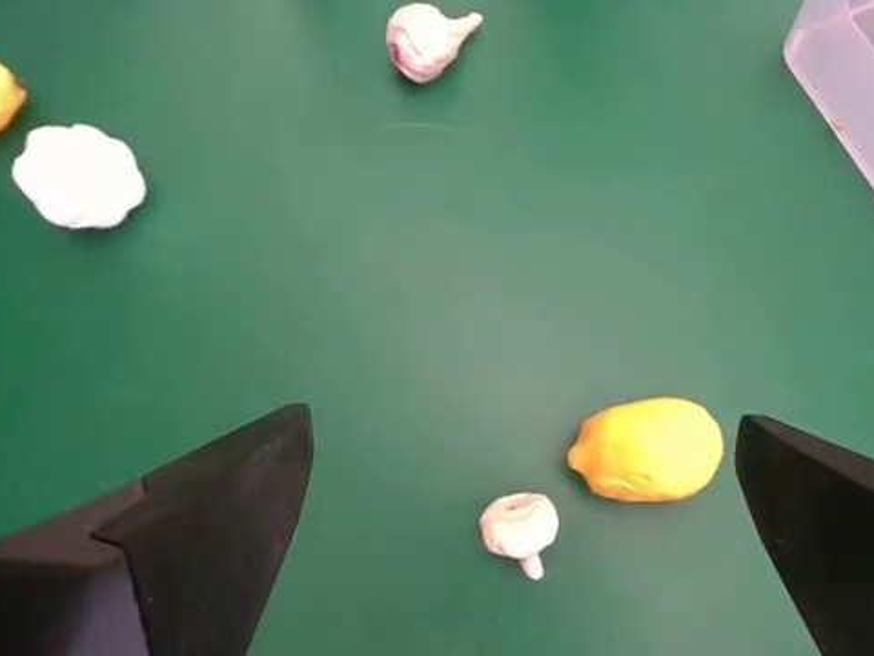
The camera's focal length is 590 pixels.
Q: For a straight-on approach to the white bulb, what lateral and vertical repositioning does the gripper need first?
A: left by 223 mm, up by 24 mm
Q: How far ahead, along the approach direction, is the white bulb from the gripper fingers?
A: 227 mm
